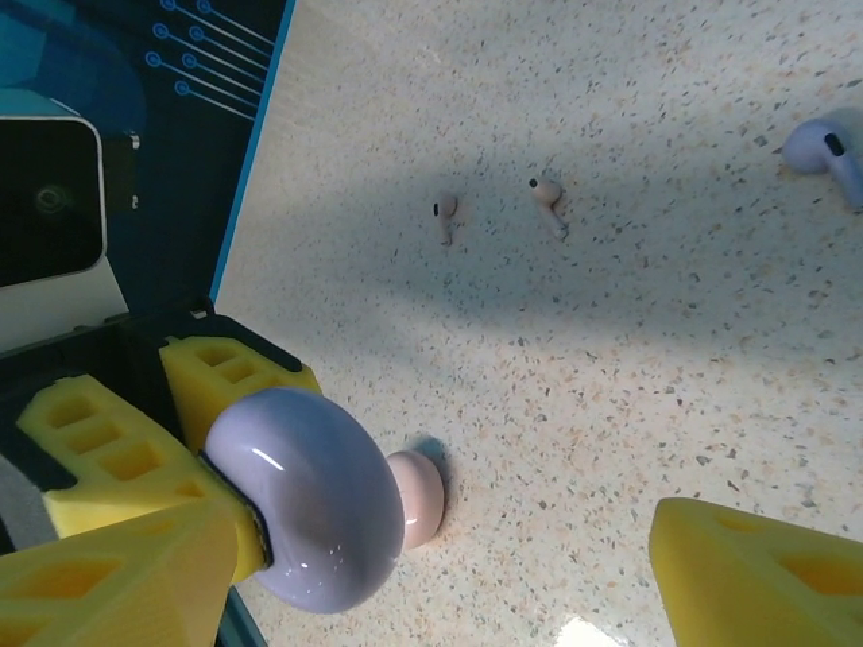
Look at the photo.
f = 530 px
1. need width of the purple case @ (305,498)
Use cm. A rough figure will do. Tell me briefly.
3 cm or so.
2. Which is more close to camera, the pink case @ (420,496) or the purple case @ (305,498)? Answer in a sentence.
The purple case is closer.
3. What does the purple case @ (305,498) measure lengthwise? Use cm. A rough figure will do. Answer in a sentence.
It comes to about 5 cm.
